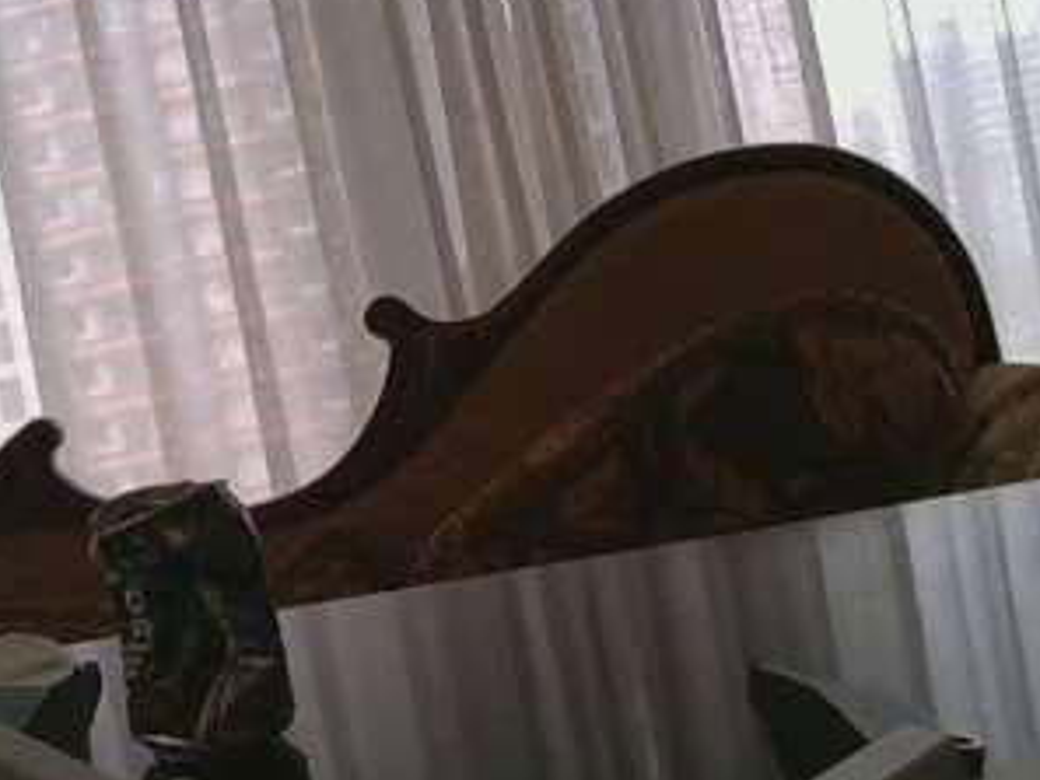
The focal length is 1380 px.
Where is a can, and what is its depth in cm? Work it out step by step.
Pixel: (194, 617)
Edge pixels: (160, 488), (222, 747)
Apparent size = sqrt((222 - 160)**2 + (747 - 488)**2) = 266 px
Actual size ~ 9.4 cm
Depth = focal length * actual size / apparent size = 1380 * 9.4 / 266 = 48.8 cm
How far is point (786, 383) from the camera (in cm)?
161.3
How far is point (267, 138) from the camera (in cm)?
255.0
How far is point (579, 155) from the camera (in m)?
2.490
